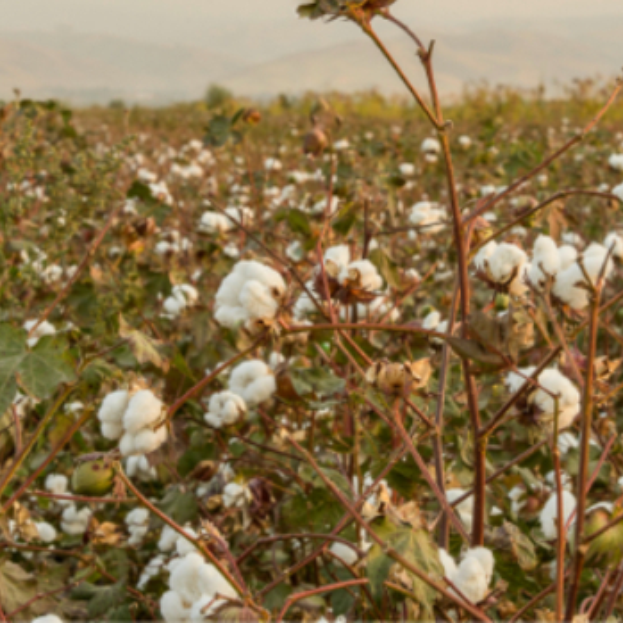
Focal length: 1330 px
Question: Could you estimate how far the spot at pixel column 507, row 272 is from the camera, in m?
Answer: Maybe 1.209 meters.

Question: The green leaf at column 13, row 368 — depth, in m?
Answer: Its depth is about 1.255 meters.

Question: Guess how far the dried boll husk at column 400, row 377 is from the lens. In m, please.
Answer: Its depth is about 1.129 meters.

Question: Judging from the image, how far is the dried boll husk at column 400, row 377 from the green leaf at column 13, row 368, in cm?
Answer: I get 37.9 centimeters.

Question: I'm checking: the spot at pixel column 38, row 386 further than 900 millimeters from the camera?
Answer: Yes

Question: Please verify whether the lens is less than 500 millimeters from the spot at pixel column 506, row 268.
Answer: No

